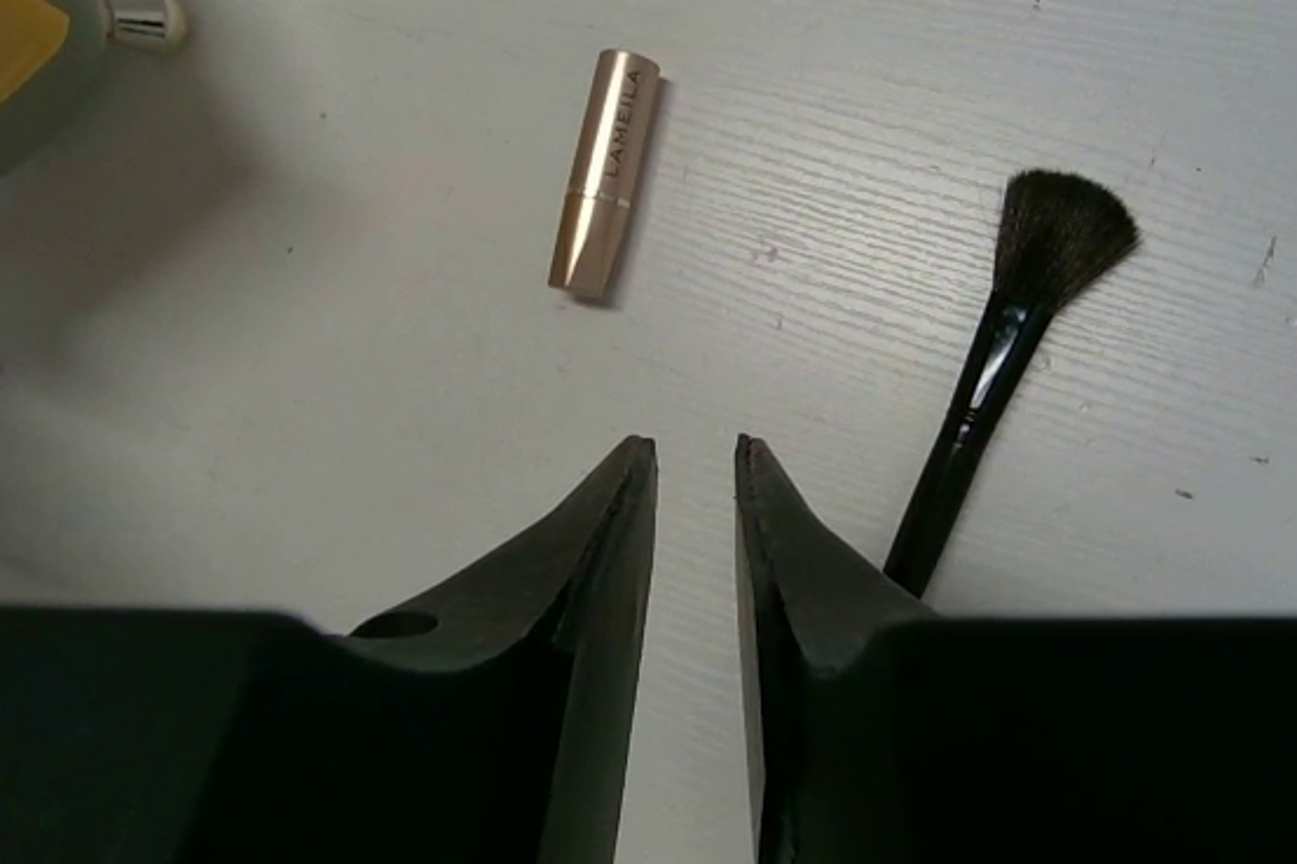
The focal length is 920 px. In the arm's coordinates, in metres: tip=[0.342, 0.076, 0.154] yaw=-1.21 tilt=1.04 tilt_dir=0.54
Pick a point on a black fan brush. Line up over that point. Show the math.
Black fan brush: at (1014, 333)
Going straight down, the gripper lands at: (844, 468)
Gap right in the image ≈ 0.051 m
Gap up in the image ≈ 0.039 m
Image right, in the arm's axes = (cos(yaw), sin(yaw)) = (cos(-1.21), sin(-1.21)) = (0.353, -0.936)
Image up, in the arm's axes = (-sin(yaw), cos(yaw)) = (0.936, 0.353)
Move = gap right · image right + gap up · image up = 0.051 · (0.353, -0.936) + 0.039 · (0.936, 0.353) = (0.055, -0.034) m
Goal = tip + move = (0.342, 0.076) + (0.055, -0.034) = (0.397, 0.042) m
Length of the move = √(0.055² + (-0.034)²) = 0.065 m
Lined up before the move (within 0.02 m)? 0.065 ≥ 0.02, so no
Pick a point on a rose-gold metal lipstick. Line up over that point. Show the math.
Rose-gold metal lipstick: at (605, 174)
Going straight down, the gripper lands at: (844, 468)
Gap right in the image ≈ -0.074 m
Gap up in the image ≈ 0.093 m
Image right, in the arm's axes = (cos(yaw), sin(yaw)) = (cos(-1.21), sin(-1.21)) = (0.353, -0.936)
Image up, in the arm's axes = (-sin(yaw), cos(yaw)) = (0.936, 0.353)
Move = gap right · image right + gap up · image up = -0.074 · (0.353, -0.936) + 0.093 · (0.936, 0.353) = (0.061, 0.102) m
Goal = tip + move = (0.342, 0.076) + (0.061, 0.102) = (0.403, 0.178) m
Length of the move = √(0.061² + 0.102²) = 0.119 m
Lined up before the move (within 0.02 m)? 0.119 ≥ 0.02, so no
